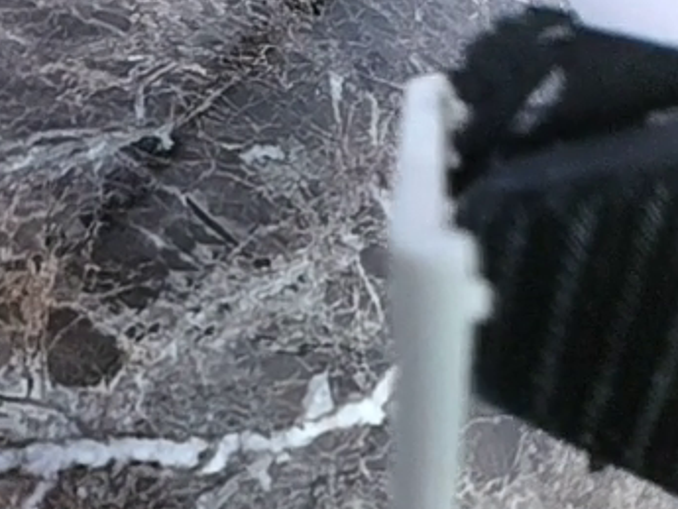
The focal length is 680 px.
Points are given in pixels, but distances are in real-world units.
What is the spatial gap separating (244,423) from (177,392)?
0.017 meters

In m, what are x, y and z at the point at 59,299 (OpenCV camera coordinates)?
(-0.055, 0.009, 0.125)

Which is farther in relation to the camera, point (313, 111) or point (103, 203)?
point (313, 111)

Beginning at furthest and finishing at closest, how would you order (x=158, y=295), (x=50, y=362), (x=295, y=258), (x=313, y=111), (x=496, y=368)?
(x=313, y=111), (x=295, y=258), (x=158, y=295), (x=50, y=362), (x=496, y=368)

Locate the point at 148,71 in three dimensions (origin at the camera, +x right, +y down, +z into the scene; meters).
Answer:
(-0.050, -0.048, 0.167)

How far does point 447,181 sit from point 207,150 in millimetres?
141

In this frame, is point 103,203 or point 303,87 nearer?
point 103,203

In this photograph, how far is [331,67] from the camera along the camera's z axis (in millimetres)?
225

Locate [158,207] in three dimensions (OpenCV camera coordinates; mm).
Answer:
(-41, -11, 151)

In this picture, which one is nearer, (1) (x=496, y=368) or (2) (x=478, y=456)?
(1) (x=496, y=368)

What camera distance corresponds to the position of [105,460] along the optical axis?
0.384ft

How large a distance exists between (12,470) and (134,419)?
27mm

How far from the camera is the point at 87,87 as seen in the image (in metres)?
0.152

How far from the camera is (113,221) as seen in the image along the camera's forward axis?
14.2 cm

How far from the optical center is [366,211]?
0.202 m

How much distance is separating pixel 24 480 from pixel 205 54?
0.127 metres

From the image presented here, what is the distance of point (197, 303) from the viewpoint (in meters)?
0.147

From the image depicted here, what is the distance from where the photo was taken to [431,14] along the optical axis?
0.997ft

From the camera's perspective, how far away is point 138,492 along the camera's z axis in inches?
4.66

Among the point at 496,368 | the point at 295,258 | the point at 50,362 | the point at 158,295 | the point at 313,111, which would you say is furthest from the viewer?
the point at 313,111

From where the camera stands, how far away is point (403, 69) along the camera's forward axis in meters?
0.259

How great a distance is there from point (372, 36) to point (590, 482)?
0.615ft

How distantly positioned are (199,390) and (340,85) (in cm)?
12.5
